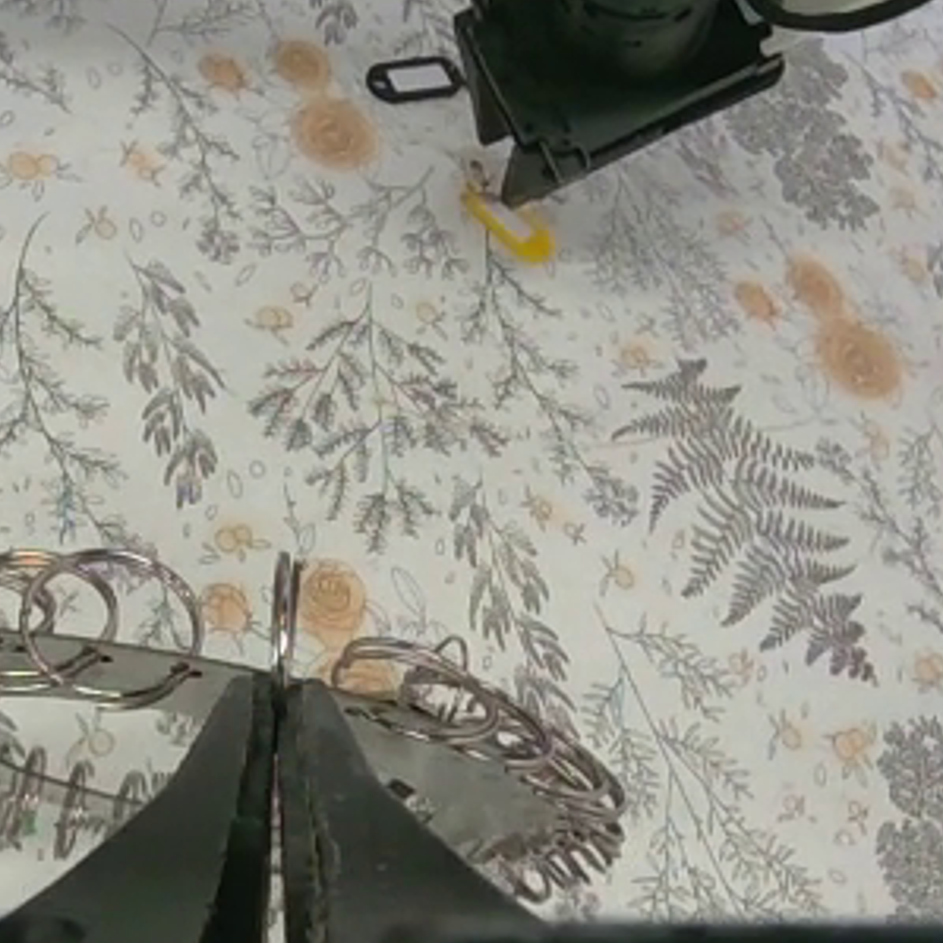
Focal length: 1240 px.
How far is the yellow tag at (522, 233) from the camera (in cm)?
55.2
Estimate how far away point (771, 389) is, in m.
0.546
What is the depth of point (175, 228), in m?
0.495
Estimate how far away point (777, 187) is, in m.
0.605
